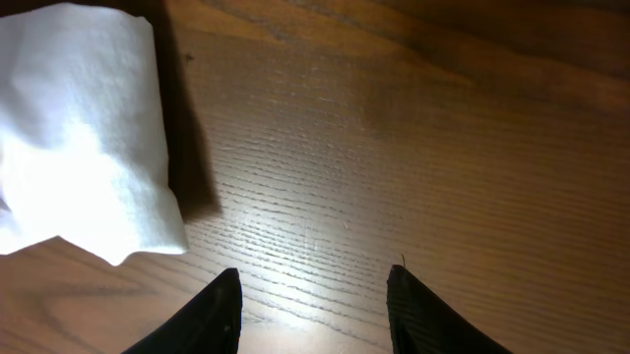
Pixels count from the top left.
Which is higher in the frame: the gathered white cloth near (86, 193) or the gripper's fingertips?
The gathered white cloth near (86, 193)
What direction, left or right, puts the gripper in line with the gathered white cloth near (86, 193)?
Left
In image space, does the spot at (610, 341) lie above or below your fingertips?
Below
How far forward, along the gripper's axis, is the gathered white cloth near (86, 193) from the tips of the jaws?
6.1 cm
